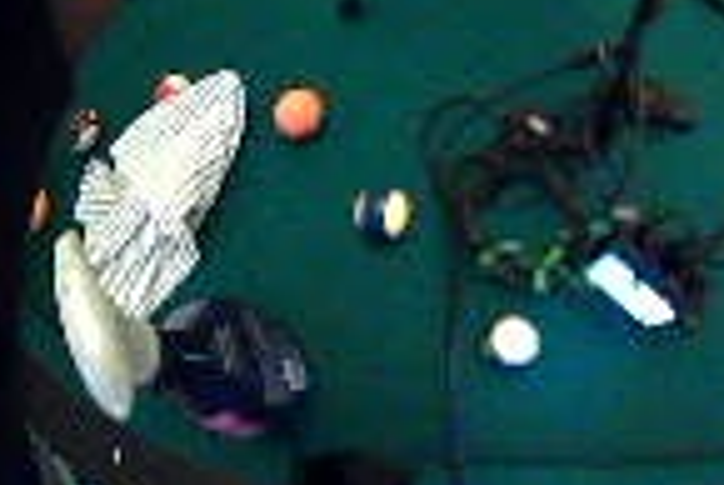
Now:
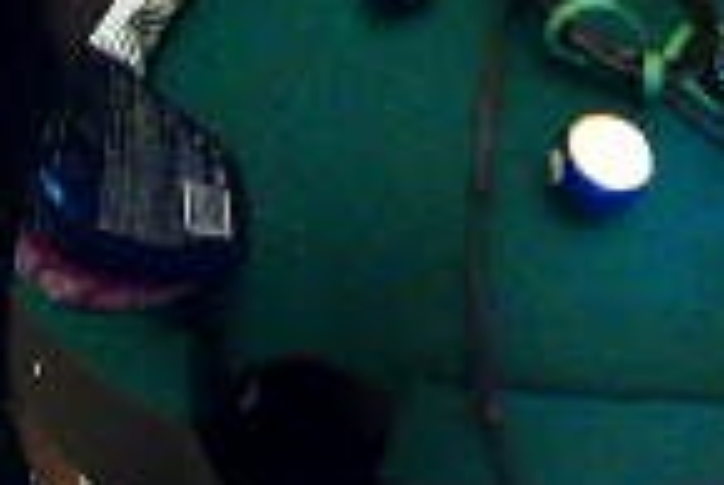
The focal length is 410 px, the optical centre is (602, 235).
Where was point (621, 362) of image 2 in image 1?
[530, 447]
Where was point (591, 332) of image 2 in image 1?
[512, 432]
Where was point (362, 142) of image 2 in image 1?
[373, 329]
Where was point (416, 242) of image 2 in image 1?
[413, 388]
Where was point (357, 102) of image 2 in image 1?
[366, 302]
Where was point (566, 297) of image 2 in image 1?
[497, 413]
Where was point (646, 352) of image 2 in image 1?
[544, 441]
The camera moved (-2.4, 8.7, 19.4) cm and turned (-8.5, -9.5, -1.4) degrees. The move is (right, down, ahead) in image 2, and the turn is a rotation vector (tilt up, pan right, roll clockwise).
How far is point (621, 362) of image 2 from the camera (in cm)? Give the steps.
In image 1: (530, 447)
Lens distortion: too large to triangulate
Depth ≈ 23.9 cm
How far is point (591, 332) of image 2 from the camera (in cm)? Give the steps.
In image 1: (512, 432)
Lens distortion: too large to triangulate
Depth ≈ 23.7 cm
